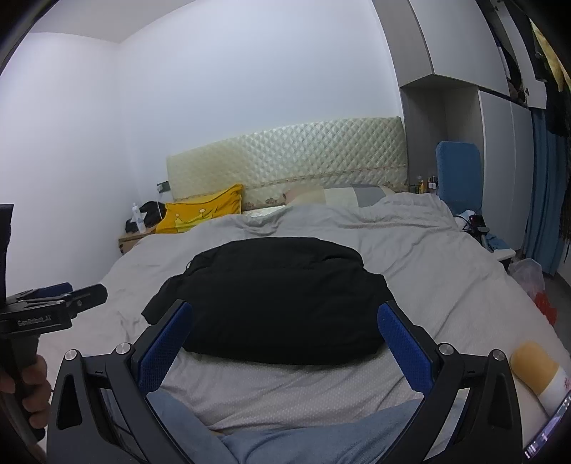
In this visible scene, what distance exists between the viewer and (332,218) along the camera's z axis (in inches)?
34.91

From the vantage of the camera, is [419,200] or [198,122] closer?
[419,200]

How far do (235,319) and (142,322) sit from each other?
36.1cm

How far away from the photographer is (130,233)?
1.304 meters

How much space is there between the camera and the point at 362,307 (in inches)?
14.52

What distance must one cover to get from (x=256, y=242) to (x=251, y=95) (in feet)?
3.605

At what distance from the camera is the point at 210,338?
1.180ft

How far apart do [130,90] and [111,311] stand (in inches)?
66.03

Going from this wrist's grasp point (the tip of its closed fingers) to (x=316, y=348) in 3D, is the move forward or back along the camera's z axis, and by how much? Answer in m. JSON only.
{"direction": "forward", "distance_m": 0.191}

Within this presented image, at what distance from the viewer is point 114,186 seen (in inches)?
49.19

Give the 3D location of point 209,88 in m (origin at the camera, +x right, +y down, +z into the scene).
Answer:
(-0.518, -0.998, 1.153)

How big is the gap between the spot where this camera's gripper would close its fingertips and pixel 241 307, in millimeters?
289

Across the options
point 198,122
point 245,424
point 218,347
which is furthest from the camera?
point 198,122

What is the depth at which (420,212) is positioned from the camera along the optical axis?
81.0cm

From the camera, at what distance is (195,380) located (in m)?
0.361

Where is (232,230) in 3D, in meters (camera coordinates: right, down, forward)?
(-0.235, -0.030, 0.928)

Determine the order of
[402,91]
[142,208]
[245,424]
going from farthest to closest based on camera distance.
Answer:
[142,208] → [402,91] → [245,424]

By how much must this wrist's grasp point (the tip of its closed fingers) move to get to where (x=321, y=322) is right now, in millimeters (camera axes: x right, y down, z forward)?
(57, 106, 220)

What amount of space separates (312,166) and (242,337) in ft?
3.678

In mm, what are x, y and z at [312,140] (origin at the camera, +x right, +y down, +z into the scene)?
(153, -577, 1206)

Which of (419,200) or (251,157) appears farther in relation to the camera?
(251,157)

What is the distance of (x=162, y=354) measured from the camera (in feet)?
0.234

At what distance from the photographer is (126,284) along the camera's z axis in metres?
0.710

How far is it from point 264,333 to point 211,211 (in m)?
1.002

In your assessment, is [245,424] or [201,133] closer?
[245,424]

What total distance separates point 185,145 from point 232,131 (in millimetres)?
367

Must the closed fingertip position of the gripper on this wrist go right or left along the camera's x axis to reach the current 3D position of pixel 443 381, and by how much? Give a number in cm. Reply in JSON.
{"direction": "right", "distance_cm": 5.0}
